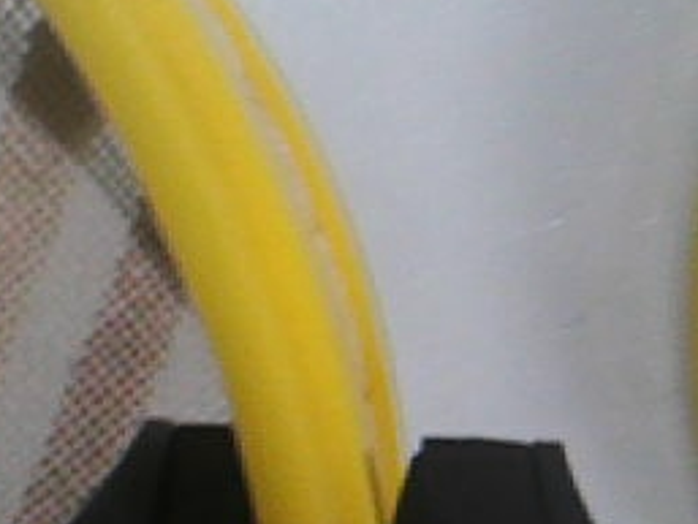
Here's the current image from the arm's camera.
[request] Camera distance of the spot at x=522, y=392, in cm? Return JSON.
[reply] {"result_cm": 21.8}
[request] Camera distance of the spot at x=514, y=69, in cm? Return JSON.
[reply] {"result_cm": 21.7}
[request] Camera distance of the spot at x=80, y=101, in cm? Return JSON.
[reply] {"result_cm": 17.9}
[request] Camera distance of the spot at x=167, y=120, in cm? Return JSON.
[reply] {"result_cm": 8.7}
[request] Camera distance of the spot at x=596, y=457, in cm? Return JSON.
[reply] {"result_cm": 21.8}
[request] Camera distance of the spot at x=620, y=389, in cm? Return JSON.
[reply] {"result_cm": 21.8}
